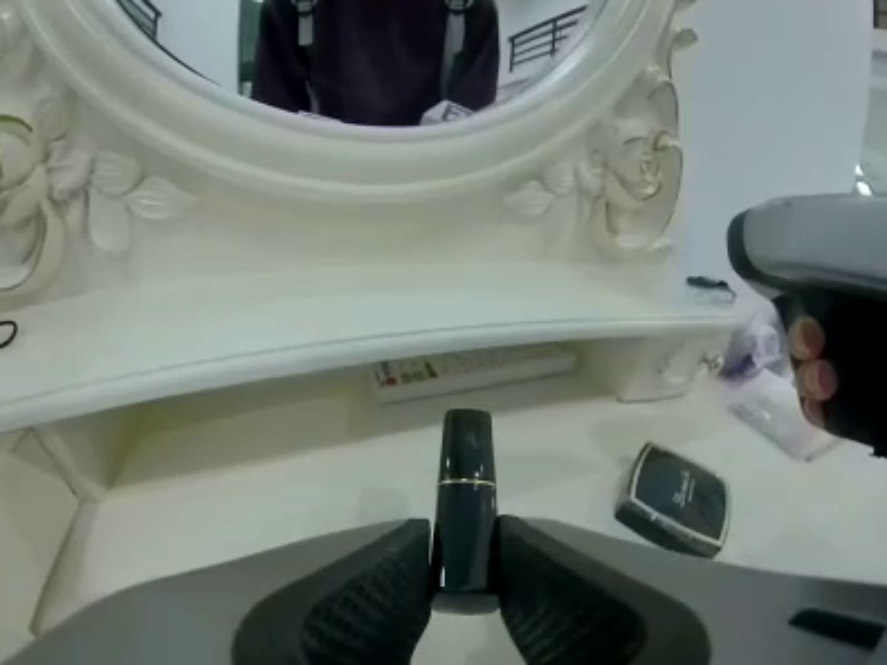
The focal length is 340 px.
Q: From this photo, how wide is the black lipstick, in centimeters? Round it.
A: My estimate is 2 cm.
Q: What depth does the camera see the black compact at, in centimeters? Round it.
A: The black compact sits about 17 cm away.
